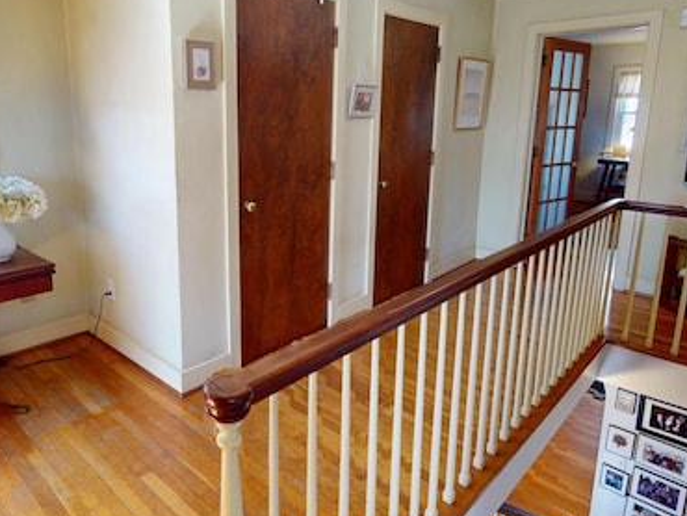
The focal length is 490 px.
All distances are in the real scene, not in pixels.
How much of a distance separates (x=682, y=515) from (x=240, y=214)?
4100 mm

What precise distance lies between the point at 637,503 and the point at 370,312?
13.7 feet

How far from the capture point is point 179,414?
222cm

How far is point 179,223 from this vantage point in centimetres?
211

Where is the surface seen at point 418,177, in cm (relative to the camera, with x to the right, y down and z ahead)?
(52, -61, 360)

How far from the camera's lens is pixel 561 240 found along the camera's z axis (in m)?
2.20

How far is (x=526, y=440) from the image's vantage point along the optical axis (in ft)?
7.39

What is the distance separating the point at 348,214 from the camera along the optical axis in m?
3.02

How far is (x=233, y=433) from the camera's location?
34.8 inches

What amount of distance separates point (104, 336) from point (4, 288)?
0.88 metres

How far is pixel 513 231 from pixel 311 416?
11.7 feet

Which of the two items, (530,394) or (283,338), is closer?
(530,394)

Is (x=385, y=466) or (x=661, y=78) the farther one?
(x=661, y=78)

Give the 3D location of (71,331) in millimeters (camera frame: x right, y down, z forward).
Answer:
(-1659, 439, 2791)

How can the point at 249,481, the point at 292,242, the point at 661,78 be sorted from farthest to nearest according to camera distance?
the point at 661,78
the point at 292,242
the point at 249,481

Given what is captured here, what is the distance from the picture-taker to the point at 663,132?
357 centimetres

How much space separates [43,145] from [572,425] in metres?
5.10

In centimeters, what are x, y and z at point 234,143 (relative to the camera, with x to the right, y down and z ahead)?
(-53, -55, 223)

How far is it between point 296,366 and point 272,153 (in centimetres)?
165

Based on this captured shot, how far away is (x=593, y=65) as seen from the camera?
273 inches

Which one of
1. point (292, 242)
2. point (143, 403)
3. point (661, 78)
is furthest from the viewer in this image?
point (661, 78)

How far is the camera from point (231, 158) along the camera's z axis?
7.31ft

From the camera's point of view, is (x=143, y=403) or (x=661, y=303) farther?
(x=661, y=303)
